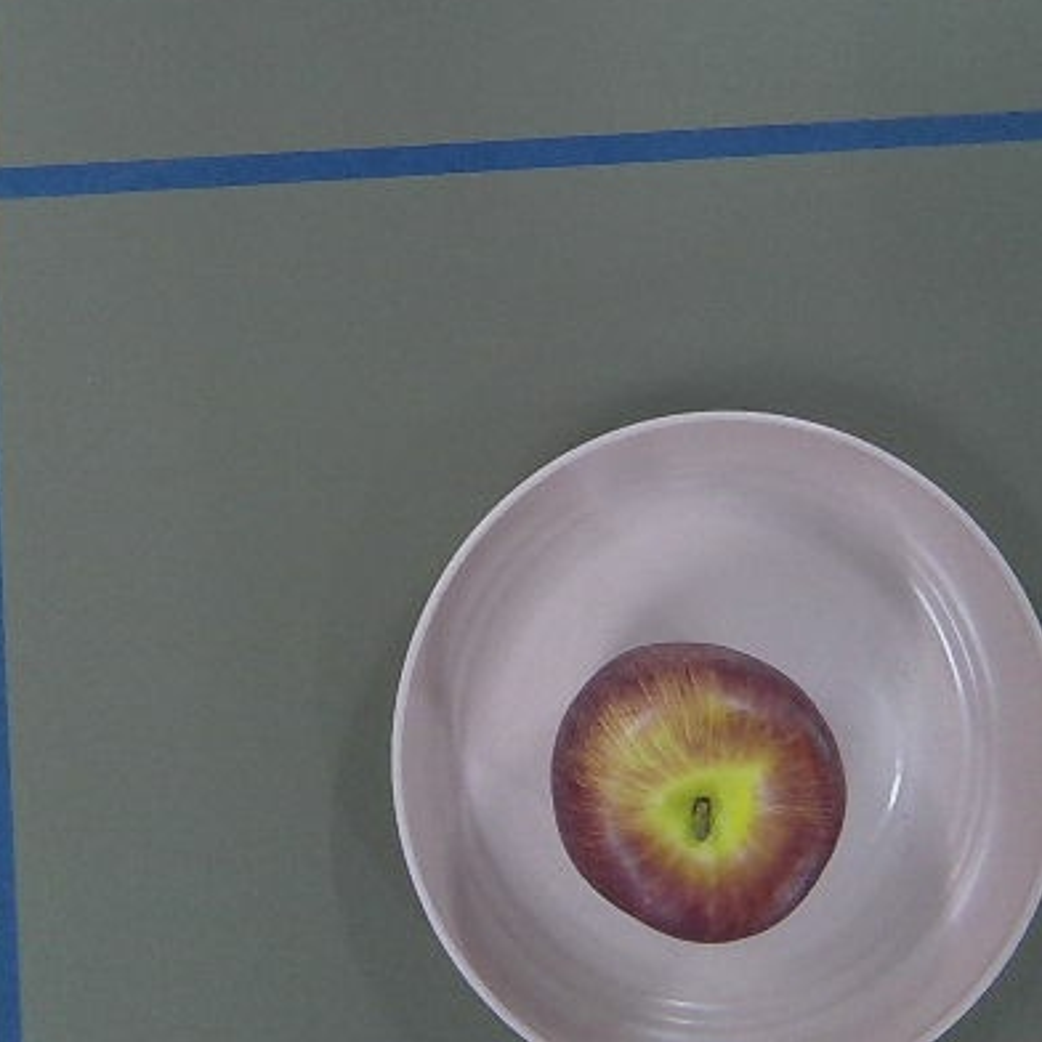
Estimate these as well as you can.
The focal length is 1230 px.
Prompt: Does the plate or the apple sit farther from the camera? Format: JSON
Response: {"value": "plate"}

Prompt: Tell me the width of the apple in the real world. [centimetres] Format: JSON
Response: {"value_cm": 7.6}

